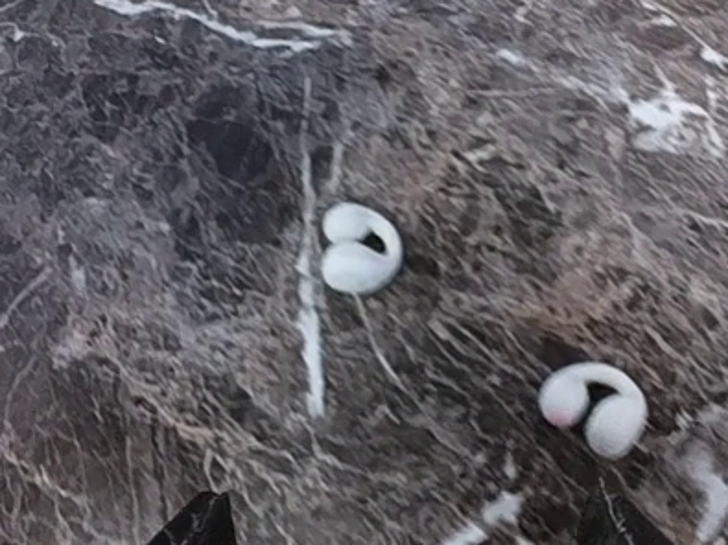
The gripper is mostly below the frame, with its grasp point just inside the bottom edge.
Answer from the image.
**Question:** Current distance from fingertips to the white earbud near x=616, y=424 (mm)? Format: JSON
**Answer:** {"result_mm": 74}

